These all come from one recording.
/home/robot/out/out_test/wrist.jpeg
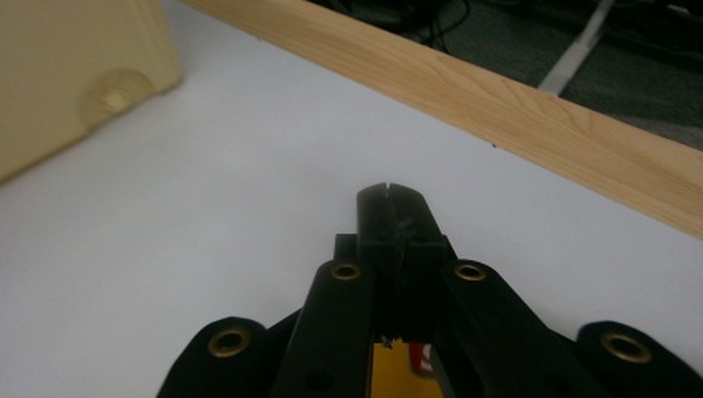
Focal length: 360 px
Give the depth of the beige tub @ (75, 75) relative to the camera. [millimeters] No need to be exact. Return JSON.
{"answer_mm": 201}

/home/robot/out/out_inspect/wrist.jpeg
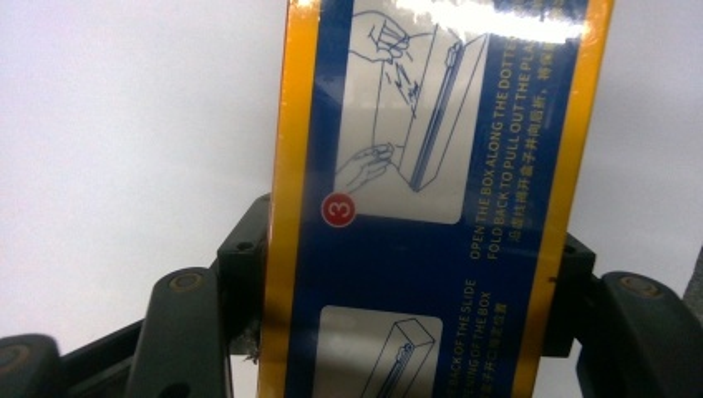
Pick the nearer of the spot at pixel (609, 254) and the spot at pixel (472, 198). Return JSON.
{"answer": "spot at pixel (472, 198)"}

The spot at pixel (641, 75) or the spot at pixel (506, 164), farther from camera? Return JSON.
{"answer": "spot at pixel (641, 75)"}

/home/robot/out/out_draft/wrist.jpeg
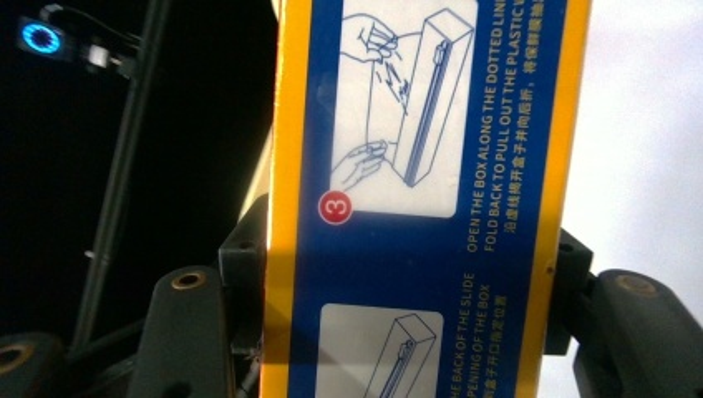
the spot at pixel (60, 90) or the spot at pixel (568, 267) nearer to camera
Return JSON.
{"answer": "spot at pixel (568, 267)"}

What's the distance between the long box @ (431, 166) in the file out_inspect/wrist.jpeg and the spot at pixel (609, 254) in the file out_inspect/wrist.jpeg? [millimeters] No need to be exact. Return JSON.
{"answer_mm": 98}

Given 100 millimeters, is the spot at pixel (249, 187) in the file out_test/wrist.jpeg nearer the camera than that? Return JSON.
{"answer": false}

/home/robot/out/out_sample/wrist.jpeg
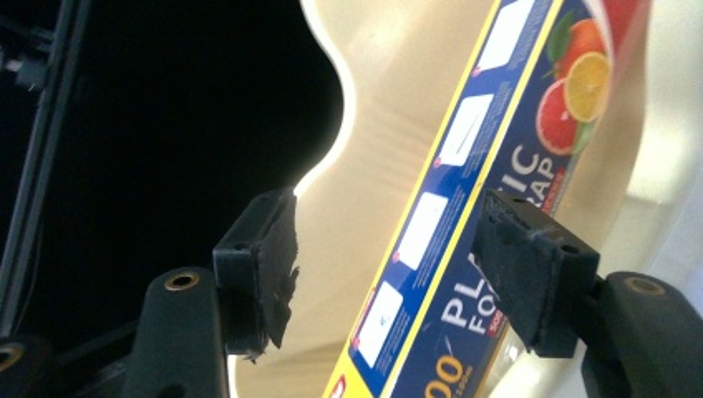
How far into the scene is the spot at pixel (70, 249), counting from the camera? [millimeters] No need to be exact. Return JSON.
{"answer_mm": 749}

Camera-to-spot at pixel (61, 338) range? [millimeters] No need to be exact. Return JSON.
{"answer_mm": 790}

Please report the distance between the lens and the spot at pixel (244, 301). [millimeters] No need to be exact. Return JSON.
{"answer_mm": 72}

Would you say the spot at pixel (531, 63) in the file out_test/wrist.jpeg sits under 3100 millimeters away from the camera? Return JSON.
{"answer": true}

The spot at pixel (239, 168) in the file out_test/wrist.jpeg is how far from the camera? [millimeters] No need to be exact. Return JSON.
{"answer_mm": 212}

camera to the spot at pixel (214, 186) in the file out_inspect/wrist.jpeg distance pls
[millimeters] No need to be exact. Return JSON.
{"answer_mm": 129}

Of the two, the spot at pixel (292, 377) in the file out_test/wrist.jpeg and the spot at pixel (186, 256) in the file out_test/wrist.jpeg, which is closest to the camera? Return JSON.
{"answer": "spot at pixel (292, 377) in the file out_test/wrist.jpeg"}

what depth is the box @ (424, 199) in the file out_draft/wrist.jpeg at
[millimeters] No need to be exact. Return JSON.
{"answer_mm": 70}

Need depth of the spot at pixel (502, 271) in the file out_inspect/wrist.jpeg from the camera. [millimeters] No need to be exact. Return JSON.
{"answer_mm": 68}

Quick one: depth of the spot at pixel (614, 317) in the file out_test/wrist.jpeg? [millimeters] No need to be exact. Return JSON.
{"answer_mm": 162}

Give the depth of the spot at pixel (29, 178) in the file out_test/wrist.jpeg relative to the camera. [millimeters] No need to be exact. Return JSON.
{"answer_mm": 208}

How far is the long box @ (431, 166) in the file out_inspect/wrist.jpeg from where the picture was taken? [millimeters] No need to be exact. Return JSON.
{"answer_mm": 66}

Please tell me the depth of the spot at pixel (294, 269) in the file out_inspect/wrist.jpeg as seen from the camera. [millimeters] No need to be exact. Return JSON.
{"answer_mm": 70}

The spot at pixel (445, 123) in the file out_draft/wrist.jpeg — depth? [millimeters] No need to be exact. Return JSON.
{"answer_mm": 68}

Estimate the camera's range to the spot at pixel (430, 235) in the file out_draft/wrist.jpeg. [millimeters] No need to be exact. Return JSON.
{"answer_mm": 70}

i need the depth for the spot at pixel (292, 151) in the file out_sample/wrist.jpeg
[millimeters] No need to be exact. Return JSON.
{"answer_mm": 883}

